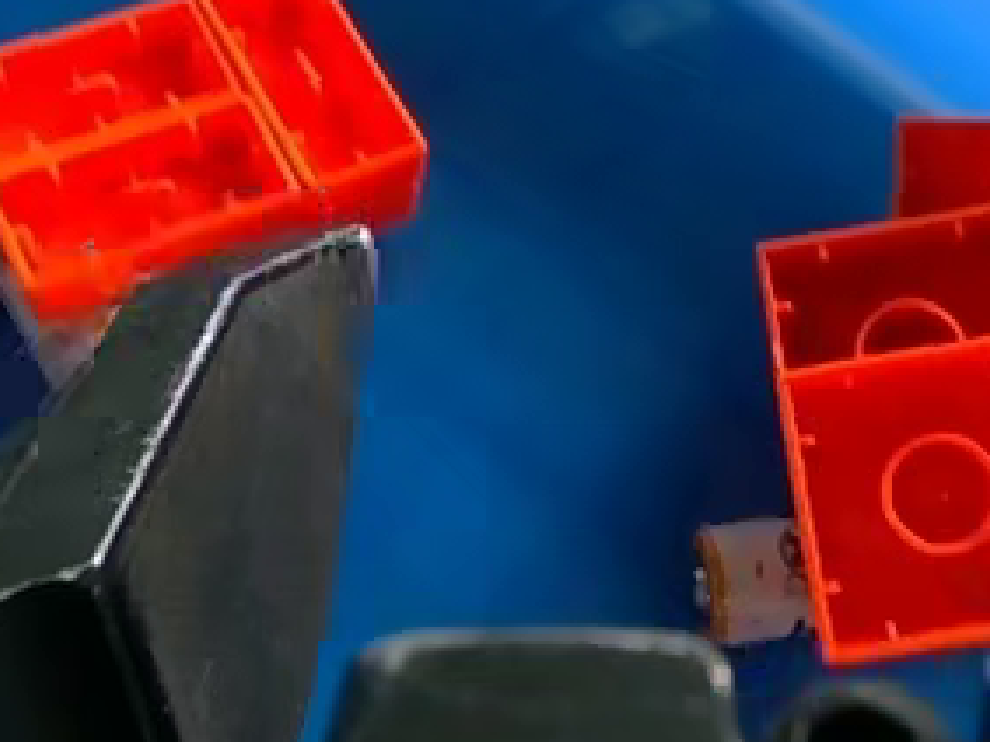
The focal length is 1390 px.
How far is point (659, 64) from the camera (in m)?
0.21
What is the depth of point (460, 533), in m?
0.18
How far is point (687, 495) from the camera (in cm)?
18.2
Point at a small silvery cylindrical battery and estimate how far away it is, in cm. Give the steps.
Pixel: (753, 589)
Opposite edges: (741, 524), (760, 638)
Apparent size = sqrt((760 - 741)^2 + (638 - 524)^2) = 116 px
True size: about 1.3 cm
Depth = focal length * true size / apparent size = 1390 * 1.3 / 116 = 15.6 cm
